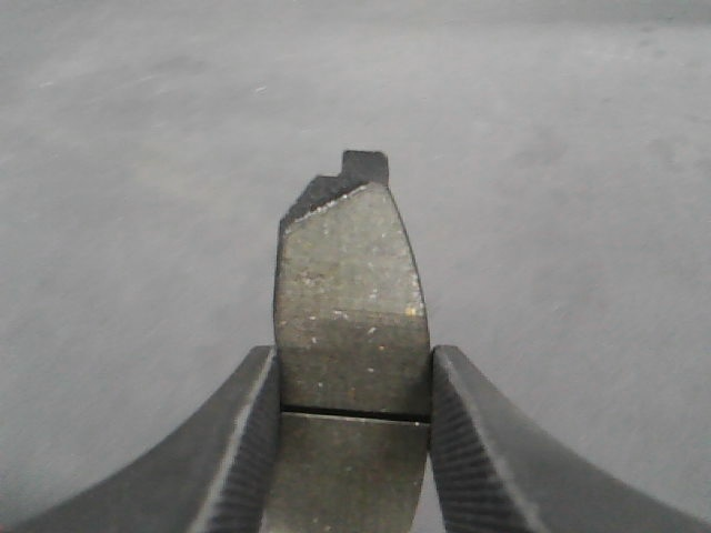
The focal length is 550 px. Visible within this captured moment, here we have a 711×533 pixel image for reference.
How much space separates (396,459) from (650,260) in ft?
1.246

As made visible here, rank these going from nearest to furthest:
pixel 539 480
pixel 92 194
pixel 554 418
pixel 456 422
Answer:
pixel 539 480 < pixel 456 422 < pixel 554 418 < pixel 92 194

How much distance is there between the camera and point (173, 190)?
0.528 m

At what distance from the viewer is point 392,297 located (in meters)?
0.116

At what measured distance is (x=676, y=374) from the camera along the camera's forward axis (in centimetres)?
36.6

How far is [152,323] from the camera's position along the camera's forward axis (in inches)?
16.95

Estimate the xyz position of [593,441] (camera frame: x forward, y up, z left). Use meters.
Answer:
(0.343, -0.120, -0.148)

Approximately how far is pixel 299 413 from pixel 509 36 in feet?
2.089

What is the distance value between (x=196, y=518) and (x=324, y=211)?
0.218 ft

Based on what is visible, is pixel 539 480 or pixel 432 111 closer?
pixel 539 480

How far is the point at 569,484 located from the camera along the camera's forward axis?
0.069 metres

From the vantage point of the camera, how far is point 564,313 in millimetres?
403

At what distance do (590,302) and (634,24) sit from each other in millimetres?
414

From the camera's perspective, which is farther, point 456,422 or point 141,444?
point 141,444

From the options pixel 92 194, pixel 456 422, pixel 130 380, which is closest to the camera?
pixel 456 422

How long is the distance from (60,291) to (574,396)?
1.327 ft

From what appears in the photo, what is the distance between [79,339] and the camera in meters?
0.428

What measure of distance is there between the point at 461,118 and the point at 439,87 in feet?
0.193

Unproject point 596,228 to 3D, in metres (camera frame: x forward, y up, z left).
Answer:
(0.452, 0.016, -0.197)

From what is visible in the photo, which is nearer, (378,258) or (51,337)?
(378,258)

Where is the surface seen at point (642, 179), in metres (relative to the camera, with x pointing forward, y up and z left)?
(0.483, 0.060, -0.251)

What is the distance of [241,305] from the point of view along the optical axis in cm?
43.3

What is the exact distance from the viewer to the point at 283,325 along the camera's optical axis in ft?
0.384
